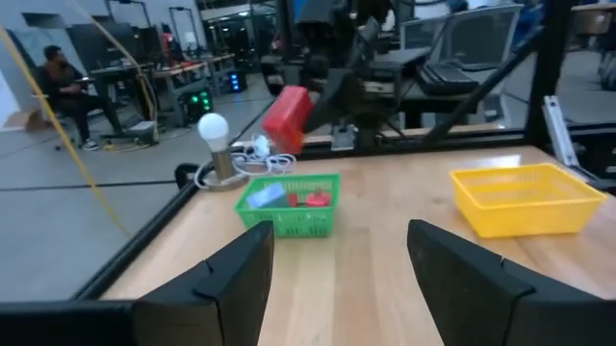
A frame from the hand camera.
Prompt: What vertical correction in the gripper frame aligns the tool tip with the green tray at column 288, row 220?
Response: 15.9 cm down

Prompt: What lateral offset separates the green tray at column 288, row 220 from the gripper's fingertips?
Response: 4.4 cm left

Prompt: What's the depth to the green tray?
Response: 45.2 cm

